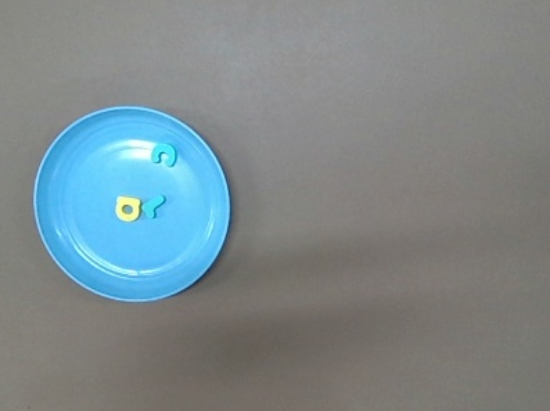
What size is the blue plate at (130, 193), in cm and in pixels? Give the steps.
Actual size ≈ 19.8 cm
Opposite edges: (35, 204), (229, 204)
Size in the image = 229 - 35 = 194 px
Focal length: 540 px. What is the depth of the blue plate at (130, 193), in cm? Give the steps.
Depth = focal length × actual size / size in the image = 540 × 19.8 / 194 = 55.1 cm
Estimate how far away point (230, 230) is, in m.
0.562
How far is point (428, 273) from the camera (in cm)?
56.5
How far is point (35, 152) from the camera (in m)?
0.554
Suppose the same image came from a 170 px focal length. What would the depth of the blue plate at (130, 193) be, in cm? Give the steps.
Depth = focal length × actual size / size in the image = 170 × 19.8 / 194 = 17.4 cm
